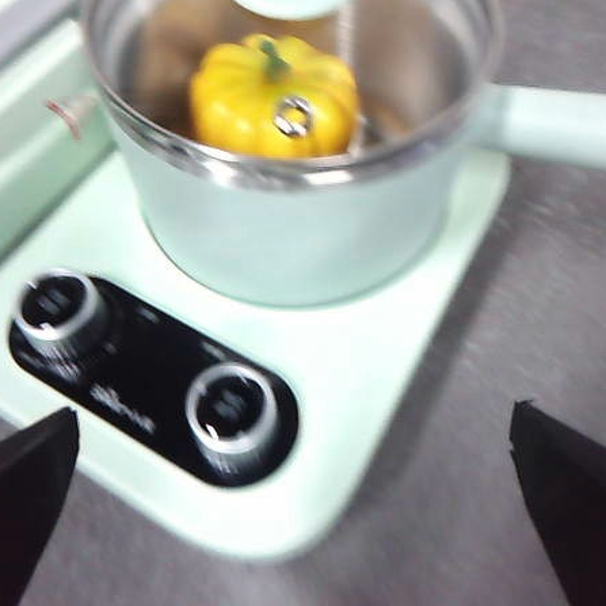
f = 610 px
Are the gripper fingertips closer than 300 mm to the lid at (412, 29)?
Yes.
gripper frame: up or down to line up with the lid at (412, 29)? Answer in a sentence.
Shift up.
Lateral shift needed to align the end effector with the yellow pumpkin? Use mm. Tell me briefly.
Probably 11 mm left.
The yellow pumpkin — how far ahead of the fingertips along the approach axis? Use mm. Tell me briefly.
Close to 173 mm.
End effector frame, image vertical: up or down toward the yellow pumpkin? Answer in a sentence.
Move up in the image.
